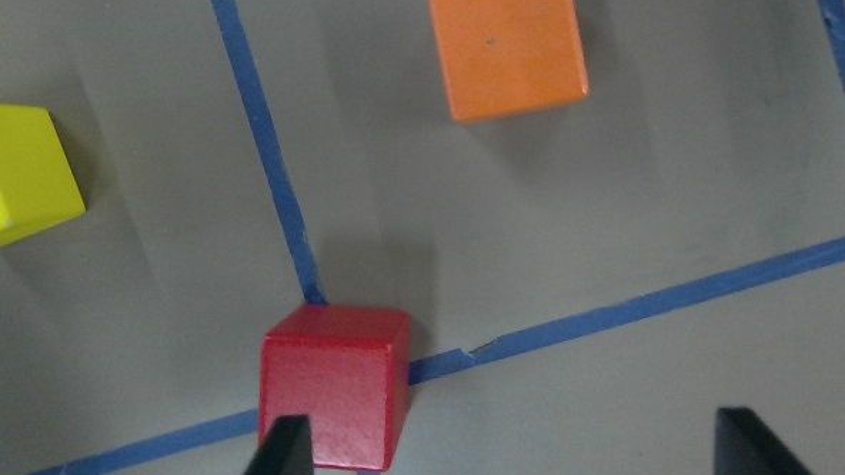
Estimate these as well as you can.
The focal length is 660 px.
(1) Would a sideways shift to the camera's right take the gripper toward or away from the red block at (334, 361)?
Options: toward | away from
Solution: away from
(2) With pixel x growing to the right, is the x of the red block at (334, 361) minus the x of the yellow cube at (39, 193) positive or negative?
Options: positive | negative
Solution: positive
